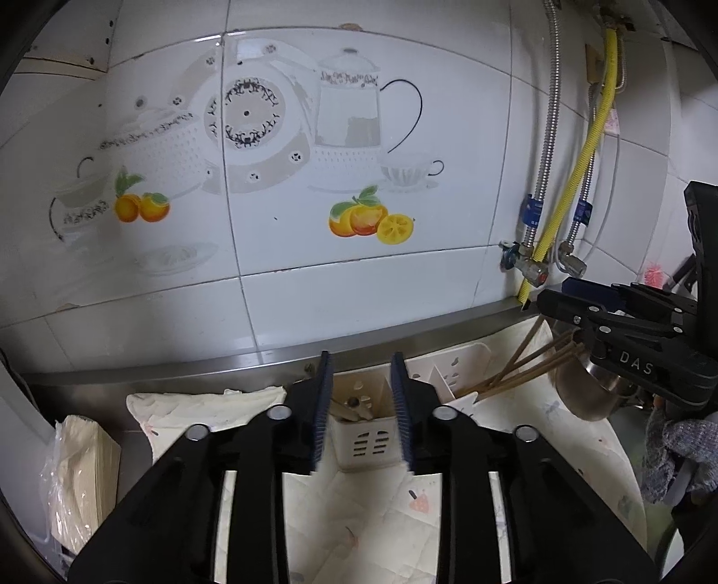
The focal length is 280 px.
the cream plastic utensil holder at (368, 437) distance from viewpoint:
25.0 cm.
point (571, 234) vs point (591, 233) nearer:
Point (571, 234).
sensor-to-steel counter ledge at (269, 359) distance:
32.2 cm.
